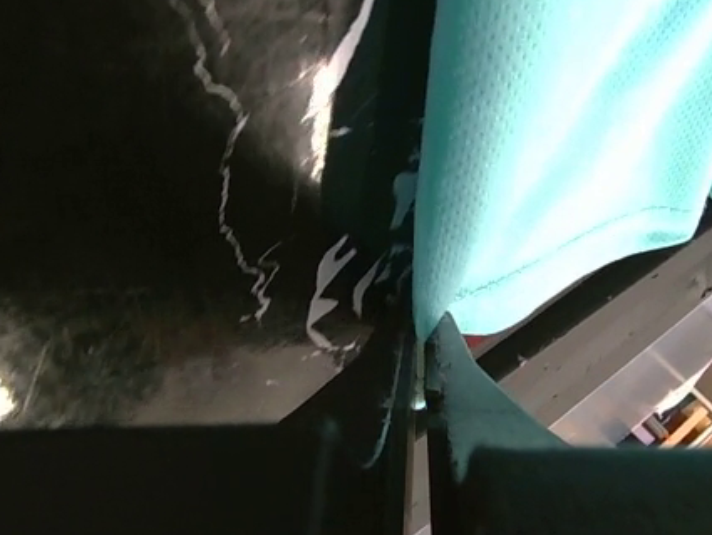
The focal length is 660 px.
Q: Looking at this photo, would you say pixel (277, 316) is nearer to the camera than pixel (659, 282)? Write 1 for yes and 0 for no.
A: 1
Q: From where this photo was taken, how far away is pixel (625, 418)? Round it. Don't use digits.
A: sixty centimetres
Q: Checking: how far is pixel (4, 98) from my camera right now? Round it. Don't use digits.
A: seven centimetres
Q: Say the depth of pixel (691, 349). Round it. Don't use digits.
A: fifty-five centimetres
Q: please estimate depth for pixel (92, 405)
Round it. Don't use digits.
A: eleven centimetres
